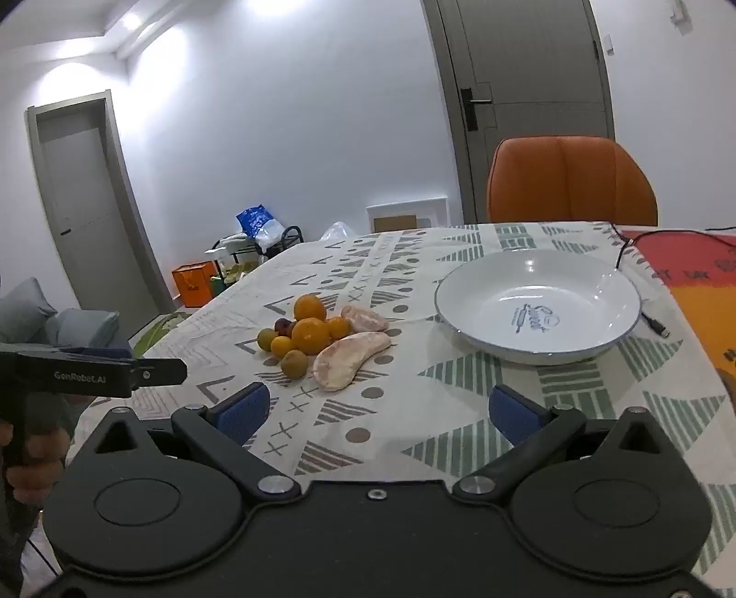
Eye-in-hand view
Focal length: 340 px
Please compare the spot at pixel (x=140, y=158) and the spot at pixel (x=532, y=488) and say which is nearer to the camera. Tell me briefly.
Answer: The spot at pixel (x=532, y=488), by the look of it.
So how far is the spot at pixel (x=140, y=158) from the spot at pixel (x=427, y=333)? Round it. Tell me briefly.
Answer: Roughly 10 ft.
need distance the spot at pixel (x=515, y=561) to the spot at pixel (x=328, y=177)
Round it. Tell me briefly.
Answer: About 7 ft.
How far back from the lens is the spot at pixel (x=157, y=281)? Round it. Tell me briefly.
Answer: Maybe 8 ft.
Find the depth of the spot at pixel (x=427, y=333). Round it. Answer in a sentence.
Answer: It's about 1 ft away.
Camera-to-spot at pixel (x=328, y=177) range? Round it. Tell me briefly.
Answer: Roughly 6 ft from the viewpoint.
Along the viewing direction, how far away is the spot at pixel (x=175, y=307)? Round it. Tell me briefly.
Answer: Around 8 ft.
